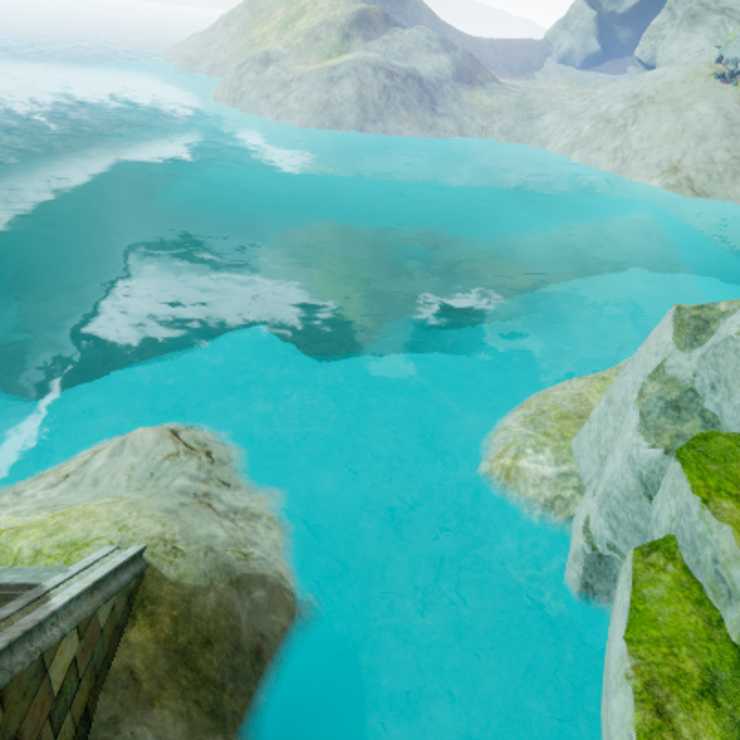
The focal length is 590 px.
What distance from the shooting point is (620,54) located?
5884 centimetres

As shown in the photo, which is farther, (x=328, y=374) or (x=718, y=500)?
(x=328, y=374)

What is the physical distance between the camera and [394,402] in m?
14.1

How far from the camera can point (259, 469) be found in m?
12.0

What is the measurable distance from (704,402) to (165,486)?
852 cm

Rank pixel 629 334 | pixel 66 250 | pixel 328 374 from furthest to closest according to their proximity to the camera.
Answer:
1. pixel 66 250
2. pixel 629 334
3. pixel 328 374

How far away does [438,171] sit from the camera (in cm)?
3719

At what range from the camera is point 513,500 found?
11.2 metres

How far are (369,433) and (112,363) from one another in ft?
55.2

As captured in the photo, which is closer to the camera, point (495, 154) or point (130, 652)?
point (130, 652)

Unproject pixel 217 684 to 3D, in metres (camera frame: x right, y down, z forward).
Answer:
(-1.73, 3.64, 7.89)

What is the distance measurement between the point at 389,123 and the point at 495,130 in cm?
843

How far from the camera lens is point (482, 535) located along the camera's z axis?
11087 millimetres

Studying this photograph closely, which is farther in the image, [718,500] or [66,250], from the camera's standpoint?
[66,250]

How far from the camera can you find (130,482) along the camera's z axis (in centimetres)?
1071

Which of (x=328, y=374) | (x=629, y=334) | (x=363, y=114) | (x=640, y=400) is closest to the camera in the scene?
(x=640, y=400)

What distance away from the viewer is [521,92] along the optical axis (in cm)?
4877

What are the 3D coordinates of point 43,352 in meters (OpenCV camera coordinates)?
(-13.13, -0.95, 26.08)

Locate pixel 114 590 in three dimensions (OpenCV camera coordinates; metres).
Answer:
(-2.65, 2.27, 7.08)

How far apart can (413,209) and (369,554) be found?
28136 millimetres

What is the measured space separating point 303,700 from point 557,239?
28.3m

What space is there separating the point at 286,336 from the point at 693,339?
22419 millimetres

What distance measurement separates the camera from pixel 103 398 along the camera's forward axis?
554 inches
